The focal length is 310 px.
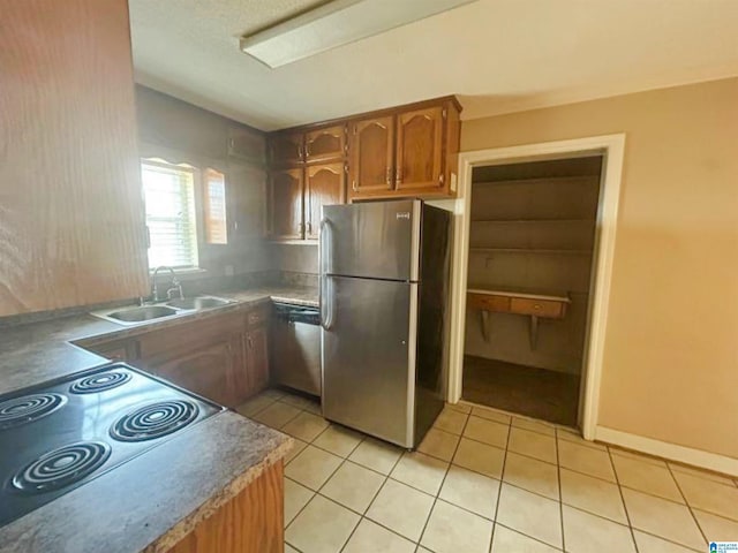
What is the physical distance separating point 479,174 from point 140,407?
3.23 meters

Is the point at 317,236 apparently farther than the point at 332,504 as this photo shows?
Yes

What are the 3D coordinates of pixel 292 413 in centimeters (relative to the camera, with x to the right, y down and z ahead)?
(-61, 108, 248)

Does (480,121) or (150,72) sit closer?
(150,72)

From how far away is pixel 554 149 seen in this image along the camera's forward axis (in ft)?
6.97

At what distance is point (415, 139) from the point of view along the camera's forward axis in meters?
2.25

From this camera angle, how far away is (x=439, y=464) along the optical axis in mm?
1950

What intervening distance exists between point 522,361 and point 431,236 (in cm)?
219

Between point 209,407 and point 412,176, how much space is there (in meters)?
1.91

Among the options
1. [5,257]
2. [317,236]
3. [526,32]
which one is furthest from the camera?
[317,236]

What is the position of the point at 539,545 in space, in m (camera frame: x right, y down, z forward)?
(0.78, 1.23, 1.43)

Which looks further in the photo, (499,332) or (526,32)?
(499,332)

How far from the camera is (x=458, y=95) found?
208 cm

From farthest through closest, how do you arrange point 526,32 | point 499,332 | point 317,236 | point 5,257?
point 499,332
point 317,236
point 526,32
point 5,257

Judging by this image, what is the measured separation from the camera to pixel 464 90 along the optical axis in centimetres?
201

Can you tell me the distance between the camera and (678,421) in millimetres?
1964

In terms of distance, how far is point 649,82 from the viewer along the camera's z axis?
6.04 feet

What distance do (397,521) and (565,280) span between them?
8.88ft

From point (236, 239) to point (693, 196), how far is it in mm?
3268

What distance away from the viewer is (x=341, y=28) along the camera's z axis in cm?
132

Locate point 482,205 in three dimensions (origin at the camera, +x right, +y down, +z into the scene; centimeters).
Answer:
(127, -79, 351)

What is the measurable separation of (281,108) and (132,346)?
1907 mm

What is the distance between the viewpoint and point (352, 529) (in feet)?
4.95
